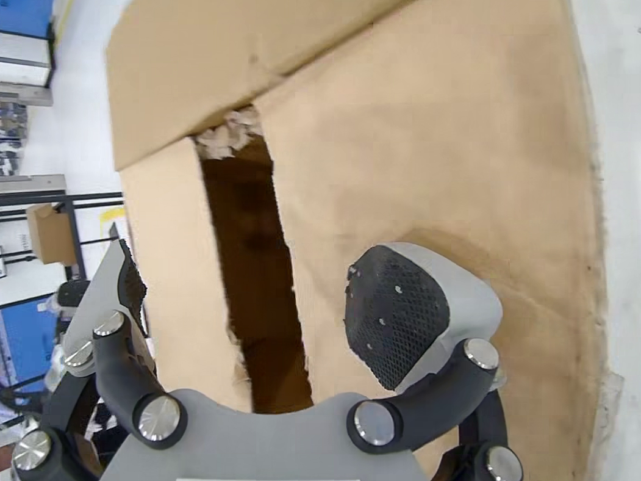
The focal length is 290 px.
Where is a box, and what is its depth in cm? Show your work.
Pixel: (49, 235)
Opposite edges: (45, 203), (55, 262)
Span in the image = sqrt((55 - 45)^2 + (262 - 203)^2) = 60 px
Physical span: about 21.6 cm
Distance = focal length * physical span / span in the image = 290 * 21.6 / 60 = 104.4 cm
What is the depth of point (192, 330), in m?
0.24
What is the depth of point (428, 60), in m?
0.09
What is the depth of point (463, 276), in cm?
8.0
